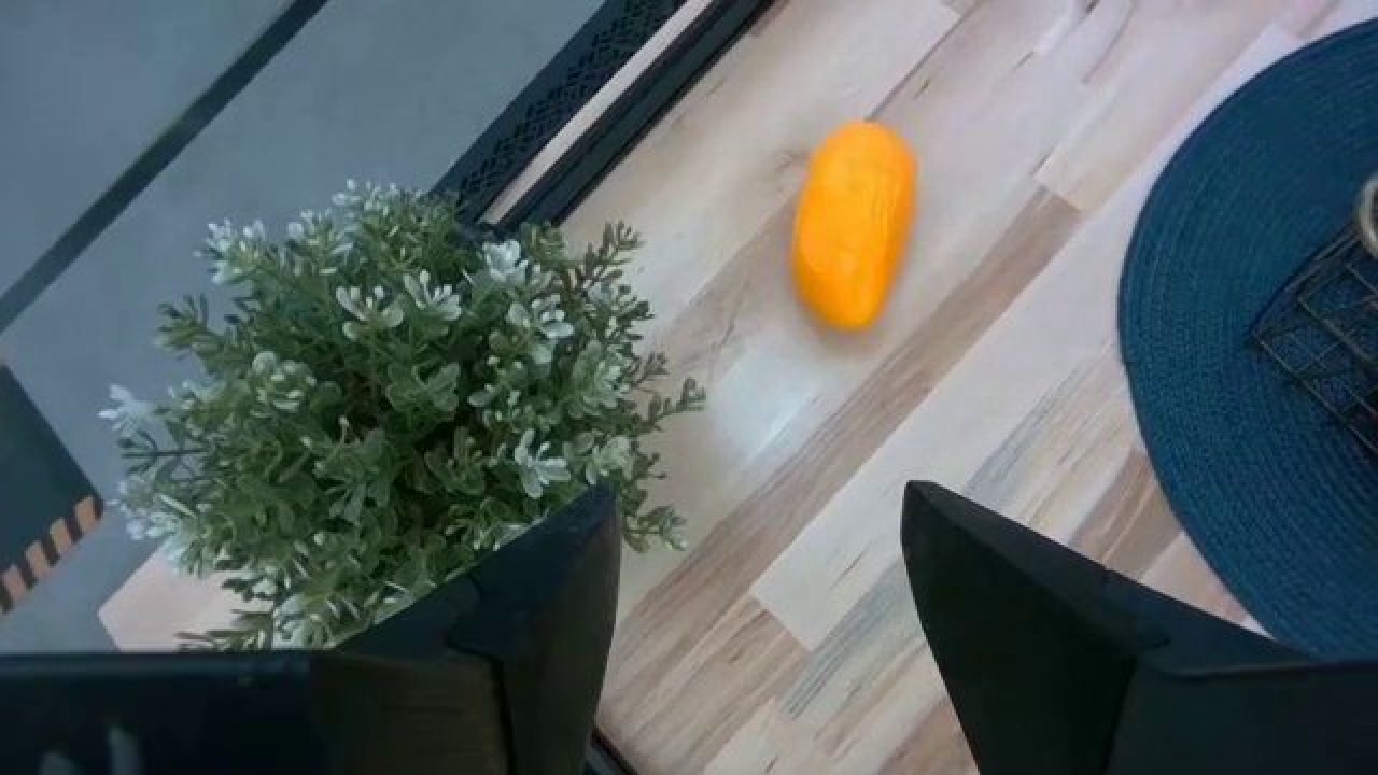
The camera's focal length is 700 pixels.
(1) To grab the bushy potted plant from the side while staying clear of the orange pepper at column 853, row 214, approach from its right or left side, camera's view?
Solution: left
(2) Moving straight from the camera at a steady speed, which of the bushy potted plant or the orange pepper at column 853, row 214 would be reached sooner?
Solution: the bushy potted plant
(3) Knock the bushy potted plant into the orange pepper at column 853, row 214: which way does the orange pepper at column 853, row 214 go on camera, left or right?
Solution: right
